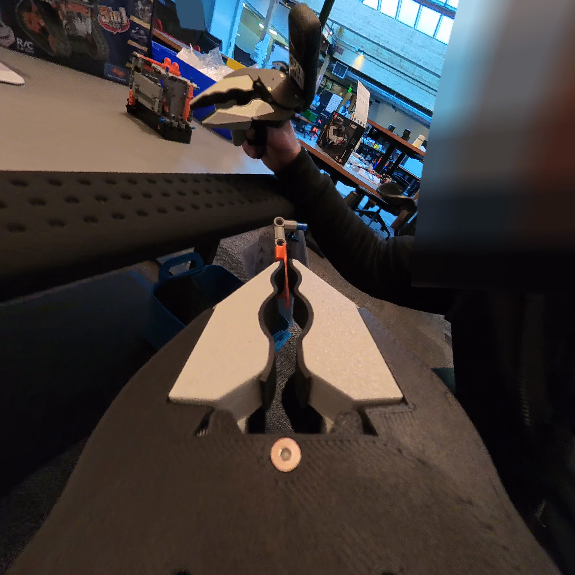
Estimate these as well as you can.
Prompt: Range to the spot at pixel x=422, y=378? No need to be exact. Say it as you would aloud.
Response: Three inches.

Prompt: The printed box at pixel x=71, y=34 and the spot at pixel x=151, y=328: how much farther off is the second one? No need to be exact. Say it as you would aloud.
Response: Thirteen inches.

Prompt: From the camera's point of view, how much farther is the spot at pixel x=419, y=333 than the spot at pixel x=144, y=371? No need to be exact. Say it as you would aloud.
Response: Seventy-one inches.

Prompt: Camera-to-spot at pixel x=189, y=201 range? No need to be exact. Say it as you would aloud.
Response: Eleven inches.

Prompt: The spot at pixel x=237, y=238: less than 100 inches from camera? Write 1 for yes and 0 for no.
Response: 1

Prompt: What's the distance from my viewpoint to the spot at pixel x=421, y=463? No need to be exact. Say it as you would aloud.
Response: Two inches.

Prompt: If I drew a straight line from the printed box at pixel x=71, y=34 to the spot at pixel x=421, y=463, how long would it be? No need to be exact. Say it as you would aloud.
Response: Thirty-two inches.

